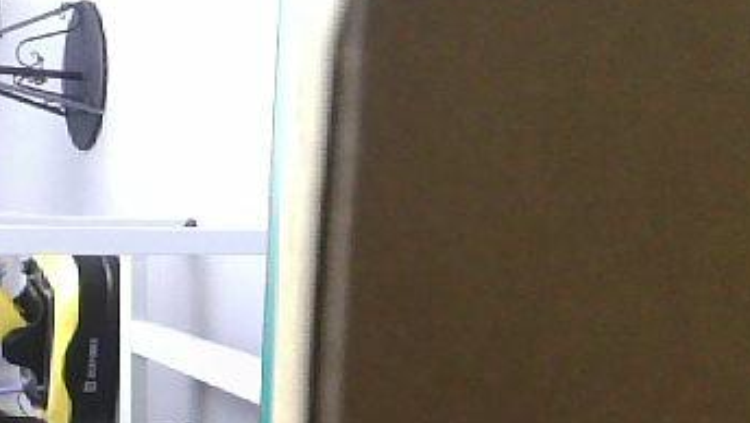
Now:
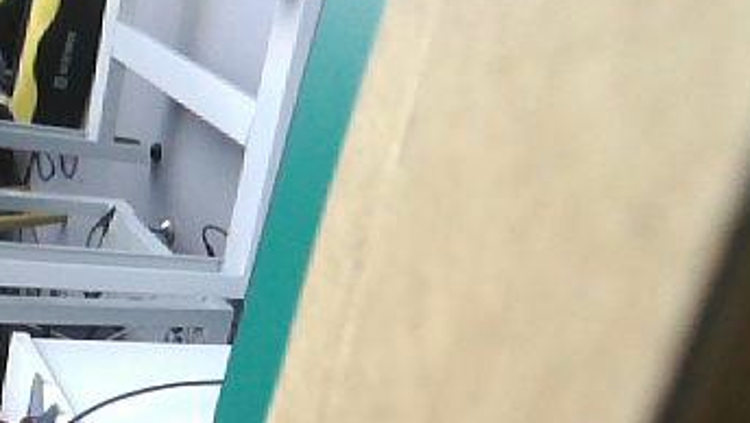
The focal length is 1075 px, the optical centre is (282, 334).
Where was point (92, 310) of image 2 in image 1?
out of view
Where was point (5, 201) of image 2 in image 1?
out of view
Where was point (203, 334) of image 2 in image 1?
out of view
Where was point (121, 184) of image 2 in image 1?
out of view
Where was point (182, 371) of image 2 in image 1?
out of view
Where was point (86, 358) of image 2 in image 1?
out of view
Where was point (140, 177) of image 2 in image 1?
out of view
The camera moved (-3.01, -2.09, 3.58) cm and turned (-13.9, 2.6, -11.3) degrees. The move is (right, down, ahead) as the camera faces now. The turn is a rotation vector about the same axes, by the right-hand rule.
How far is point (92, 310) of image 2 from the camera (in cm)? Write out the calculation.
Match in image 1: out of view, so can't triangulate
Estimated depth ≈ 200.9 cm
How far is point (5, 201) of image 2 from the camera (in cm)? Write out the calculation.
Match in image 1: out of view, so can't triangulate
Estimated depth ≈ 285.6 cm
